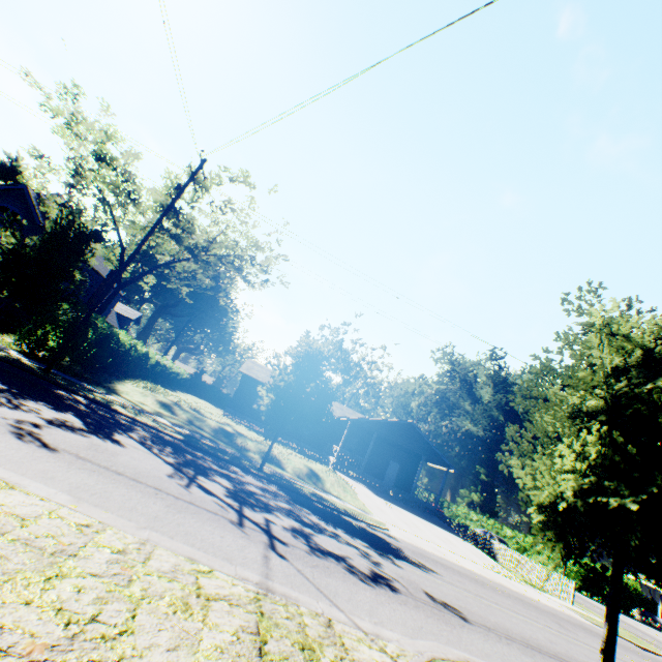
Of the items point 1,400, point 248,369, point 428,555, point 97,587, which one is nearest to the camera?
point 97,587

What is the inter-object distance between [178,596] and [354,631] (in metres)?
2.59

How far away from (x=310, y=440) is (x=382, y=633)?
92.5ft

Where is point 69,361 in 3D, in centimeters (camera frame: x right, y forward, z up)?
(-1429, 1811, -167)

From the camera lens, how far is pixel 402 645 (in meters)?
4.80

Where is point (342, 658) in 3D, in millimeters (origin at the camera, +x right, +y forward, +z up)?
(136, 3777, -3736)

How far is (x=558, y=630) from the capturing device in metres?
10.9

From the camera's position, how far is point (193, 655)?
2789 millimetres

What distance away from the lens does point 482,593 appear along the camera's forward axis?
11039 millimetres

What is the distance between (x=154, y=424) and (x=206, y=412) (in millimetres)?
11374

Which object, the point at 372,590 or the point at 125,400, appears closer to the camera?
the point at 372,590

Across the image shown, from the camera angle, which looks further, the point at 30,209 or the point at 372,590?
the point at 30,209

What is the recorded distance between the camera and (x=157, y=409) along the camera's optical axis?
18375 mm

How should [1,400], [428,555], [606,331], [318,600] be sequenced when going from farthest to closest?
[428,555] → [1,400] → [606,331] → [318,600]

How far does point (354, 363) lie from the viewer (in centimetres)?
6122

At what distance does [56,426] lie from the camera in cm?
733

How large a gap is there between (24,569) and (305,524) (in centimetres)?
725

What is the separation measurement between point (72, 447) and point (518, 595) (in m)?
17.6

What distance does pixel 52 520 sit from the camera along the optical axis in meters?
3.75

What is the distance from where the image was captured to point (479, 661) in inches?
208

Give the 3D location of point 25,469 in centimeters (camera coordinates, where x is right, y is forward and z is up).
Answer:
(-437, 473, -198)

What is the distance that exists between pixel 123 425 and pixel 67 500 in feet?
23.5

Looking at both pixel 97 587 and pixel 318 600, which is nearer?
pixel 97 587
